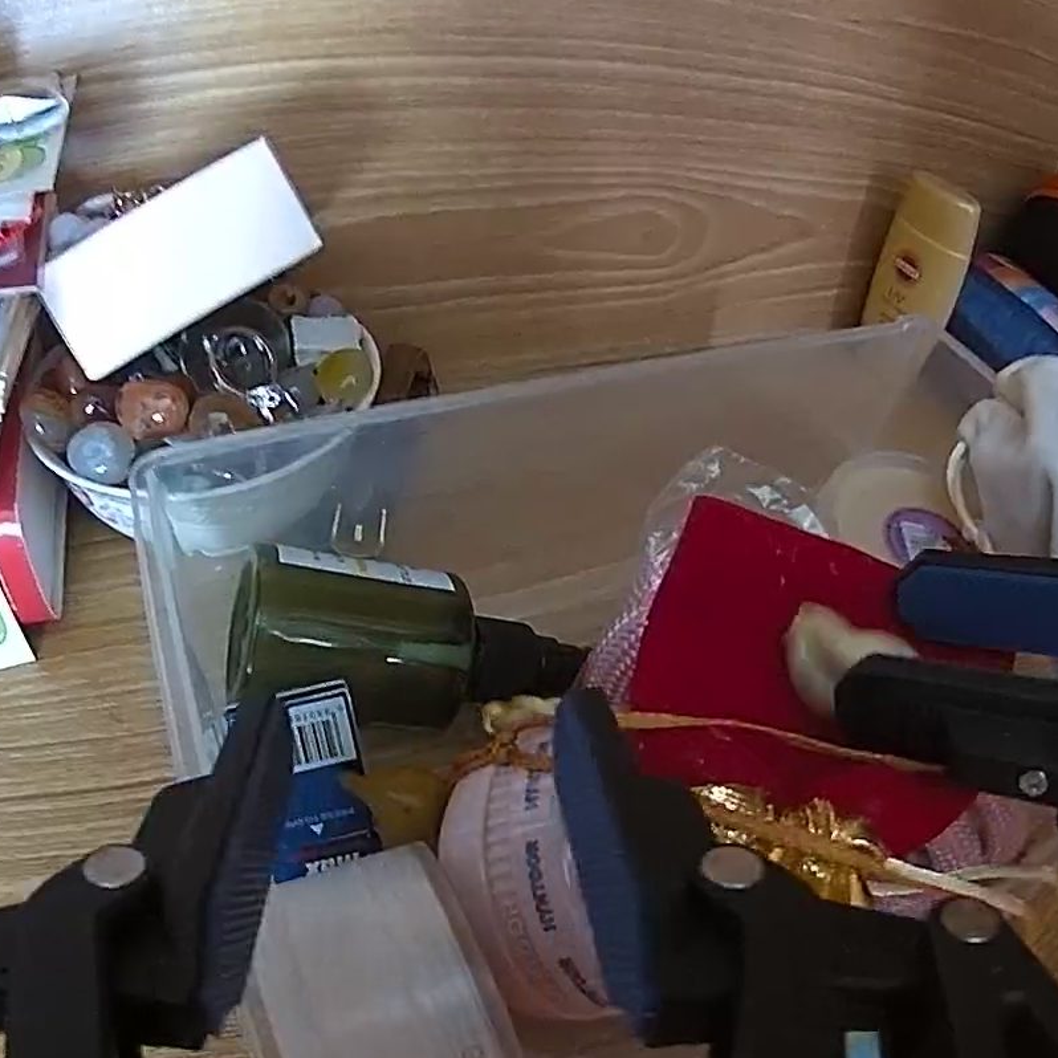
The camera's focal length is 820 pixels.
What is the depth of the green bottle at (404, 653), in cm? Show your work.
Physical span: about 3.6 cm
Edges: (392, 724), (420, 570)
Apparent span = sqrt((420 - 392)^2 + (724 - 570)^2) = 157 px
Distance = focal length * physical span / apparent span = 820 * 3.6 / 157 = 18.8 cm
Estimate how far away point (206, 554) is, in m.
0.203
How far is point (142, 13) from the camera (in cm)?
20.5
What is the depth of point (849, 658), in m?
0.127
